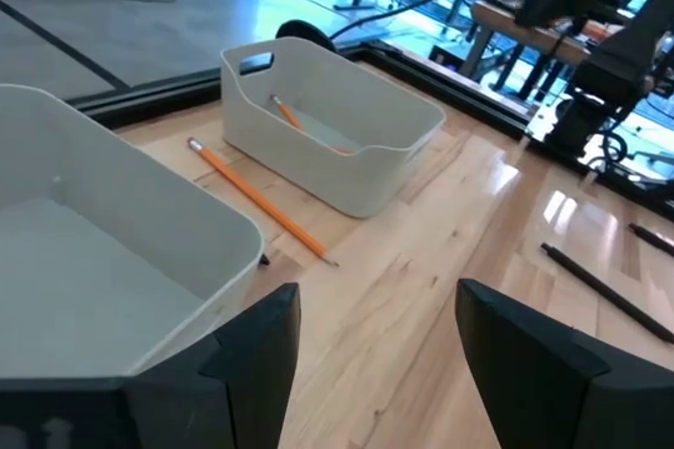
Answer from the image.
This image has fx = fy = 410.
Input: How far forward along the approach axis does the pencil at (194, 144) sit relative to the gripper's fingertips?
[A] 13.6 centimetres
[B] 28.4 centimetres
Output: B
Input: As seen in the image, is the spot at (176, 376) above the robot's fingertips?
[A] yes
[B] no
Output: B
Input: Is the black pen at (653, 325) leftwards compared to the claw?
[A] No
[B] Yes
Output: A
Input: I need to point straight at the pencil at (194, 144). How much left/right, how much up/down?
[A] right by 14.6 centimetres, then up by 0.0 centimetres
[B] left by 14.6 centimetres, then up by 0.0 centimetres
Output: B
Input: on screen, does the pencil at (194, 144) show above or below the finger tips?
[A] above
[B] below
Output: A
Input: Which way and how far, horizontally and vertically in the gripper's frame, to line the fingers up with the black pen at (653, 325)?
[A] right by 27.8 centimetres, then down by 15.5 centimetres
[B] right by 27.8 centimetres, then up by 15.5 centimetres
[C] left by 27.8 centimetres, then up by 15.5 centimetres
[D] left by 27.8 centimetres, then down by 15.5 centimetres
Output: A
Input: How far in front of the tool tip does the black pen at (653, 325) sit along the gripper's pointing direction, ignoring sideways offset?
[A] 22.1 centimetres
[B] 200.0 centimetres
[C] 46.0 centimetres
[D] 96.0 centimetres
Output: A
